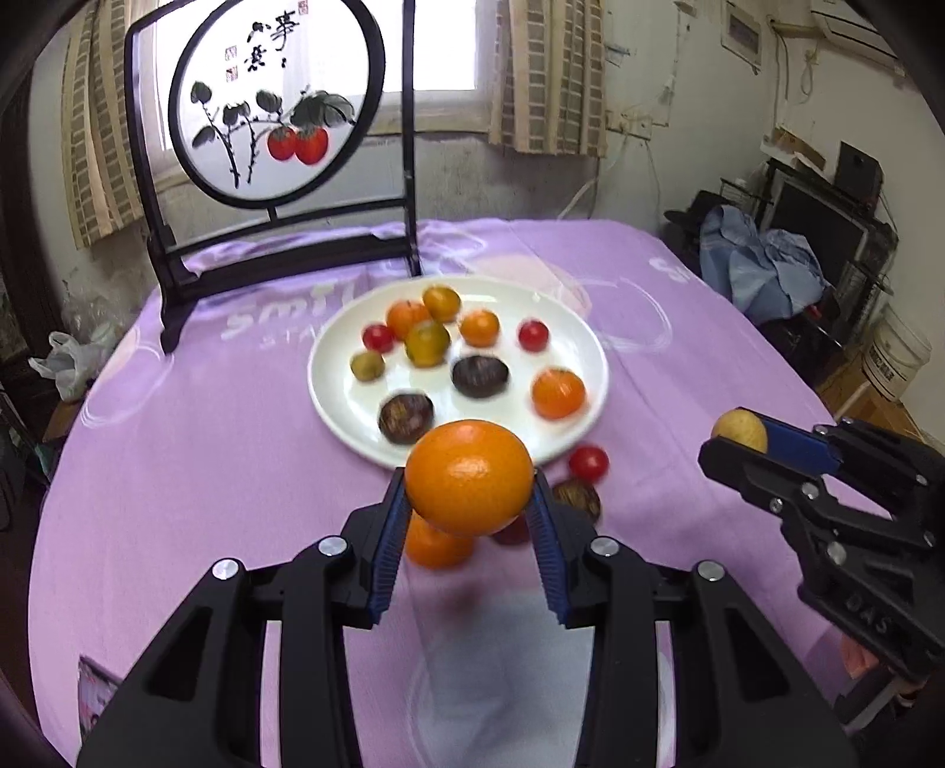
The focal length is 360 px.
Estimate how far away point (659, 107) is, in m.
0.833
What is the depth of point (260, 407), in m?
0.289
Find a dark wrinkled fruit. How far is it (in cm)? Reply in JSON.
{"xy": [405, 417], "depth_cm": 25.5}
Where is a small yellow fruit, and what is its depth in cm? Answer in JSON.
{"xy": [739, 425], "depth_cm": 11.2}
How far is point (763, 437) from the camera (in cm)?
10.8
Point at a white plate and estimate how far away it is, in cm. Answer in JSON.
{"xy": [346, 403], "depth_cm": 28.6}
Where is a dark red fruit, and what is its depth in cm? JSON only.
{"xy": [589, 462], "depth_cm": 23.9}
